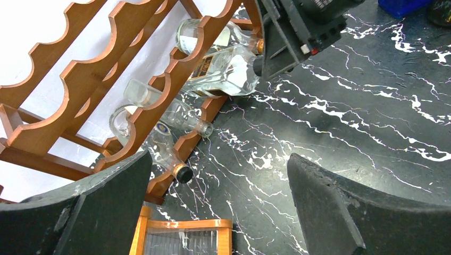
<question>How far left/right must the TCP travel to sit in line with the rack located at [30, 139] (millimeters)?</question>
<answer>Left by 210 millimeters</answer>
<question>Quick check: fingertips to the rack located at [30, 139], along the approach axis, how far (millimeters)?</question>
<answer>Roughly 72 millimeters</answer>
